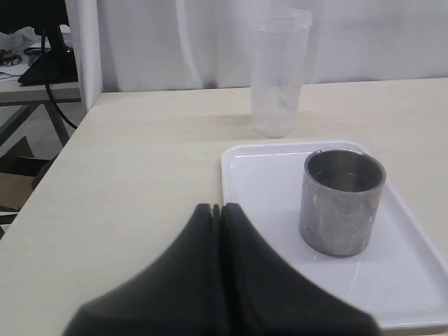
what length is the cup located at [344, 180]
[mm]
102 mm.
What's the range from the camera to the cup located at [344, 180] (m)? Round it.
0.34 m.
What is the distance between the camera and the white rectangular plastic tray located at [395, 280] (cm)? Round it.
31 cm.
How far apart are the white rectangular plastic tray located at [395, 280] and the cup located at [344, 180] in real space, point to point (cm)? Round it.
10 cm.
